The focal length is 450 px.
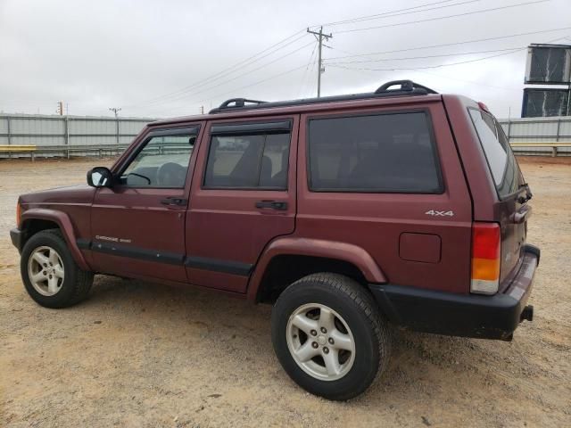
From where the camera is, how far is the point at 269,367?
3246 millimetres

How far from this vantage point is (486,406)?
9.13 feet

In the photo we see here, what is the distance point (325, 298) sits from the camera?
277cm

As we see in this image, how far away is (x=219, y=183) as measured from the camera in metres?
3.37

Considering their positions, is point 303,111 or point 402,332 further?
point 402,332

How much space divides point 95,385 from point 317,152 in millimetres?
2117

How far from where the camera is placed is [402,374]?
3145 mm

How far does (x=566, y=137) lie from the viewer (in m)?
27.3

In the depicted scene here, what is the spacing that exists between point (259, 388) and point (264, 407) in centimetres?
22

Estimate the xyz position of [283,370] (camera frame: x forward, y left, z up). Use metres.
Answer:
(3.21, 0.02, -1.11)

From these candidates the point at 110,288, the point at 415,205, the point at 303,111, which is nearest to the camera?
the point at 415,205

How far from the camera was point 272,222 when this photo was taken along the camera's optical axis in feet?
9.92

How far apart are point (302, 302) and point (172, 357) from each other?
3.92ft

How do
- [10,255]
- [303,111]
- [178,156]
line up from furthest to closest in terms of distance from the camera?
[10,255]
[178,156]
[303,111]

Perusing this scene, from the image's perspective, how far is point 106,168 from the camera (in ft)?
12.6

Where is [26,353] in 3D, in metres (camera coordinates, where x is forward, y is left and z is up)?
(3.42, 1.95, -1.05)

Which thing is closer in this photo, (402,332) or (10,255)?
(402,332)

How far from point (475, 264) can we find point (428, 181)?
0.51 m

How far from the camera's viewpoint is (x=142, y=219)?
3.69 meters

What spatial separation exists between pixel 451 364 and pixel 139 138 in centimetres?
310

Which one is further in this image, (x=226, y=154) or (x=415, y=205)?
(x=226, y=154)

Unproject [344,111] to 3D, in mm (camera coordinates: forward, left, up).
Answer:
(2902, -380, 660)

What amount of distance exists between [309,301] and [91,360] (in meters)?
1.72
